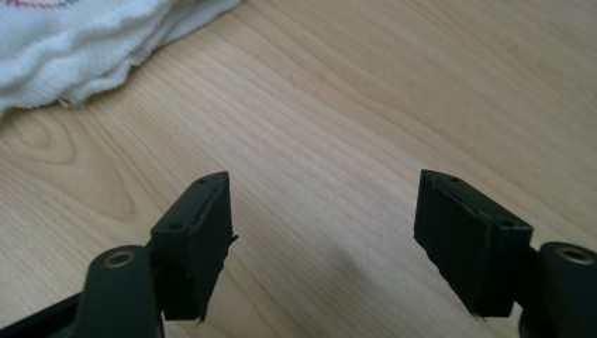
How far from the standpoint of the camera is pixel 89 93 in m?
0.136

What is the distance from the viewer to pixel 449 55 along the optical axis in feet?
0.648

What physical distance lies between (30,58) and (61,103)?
20 millimetres

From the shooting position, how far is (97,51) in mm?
137

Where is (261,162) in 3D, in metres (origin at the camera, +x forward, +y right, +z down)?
(0.142, -0.017, -0.003)

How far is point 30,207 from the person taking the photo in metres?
0.118

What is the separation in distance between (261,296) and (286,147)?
68mm

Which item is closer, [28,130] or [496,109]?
[28,130]

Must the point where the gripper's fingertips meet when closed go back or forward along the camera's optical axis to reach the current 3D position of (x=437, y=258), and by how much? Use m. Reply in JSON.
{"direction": "back", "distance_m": 0.027}

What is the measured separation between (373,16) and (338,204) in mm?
139

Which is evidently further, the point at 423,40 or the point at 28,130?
the point at 423,40

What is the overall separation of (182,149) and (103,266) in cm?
8.4

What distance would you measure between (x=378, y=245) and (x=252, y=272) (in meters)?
0.055

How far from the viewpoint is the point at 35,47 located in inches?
5.07

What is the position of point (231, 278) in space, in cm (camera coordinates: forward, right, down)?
(11.8, -2.5, 4.2)

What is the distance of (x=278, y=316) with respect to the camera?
0.375 feet

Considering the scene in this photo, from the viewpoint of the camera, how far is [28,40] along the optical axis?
0.420ft

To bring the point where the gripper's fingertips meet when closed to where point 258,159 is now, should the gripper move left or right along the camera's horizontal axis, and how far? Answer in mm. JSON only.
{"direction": "left", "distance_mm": 27}

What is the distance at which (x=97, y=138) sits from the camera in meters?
0.134

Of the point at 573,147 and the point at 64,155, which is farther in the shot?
the point at 573,147

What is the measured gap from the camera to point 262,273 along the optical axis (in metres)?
0.120

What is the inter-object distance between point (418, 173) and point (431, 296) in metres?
0.057

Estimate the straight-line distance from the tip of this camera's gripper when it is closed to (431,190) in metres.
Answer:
0.039

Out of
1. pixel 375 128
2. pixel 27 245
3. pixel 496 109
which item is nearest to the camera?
pixel 27 245

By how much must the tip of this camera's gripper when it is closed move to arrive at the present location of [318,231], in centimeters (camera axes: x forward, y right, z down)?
(1.9, 0.0, 1.8)

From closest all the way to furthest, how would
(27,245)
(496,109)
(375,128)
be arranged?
(27,245)
(375,128)
(496,109)

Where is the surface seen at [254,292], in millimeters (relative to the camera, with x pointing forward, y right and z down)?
(117, -16, 47)
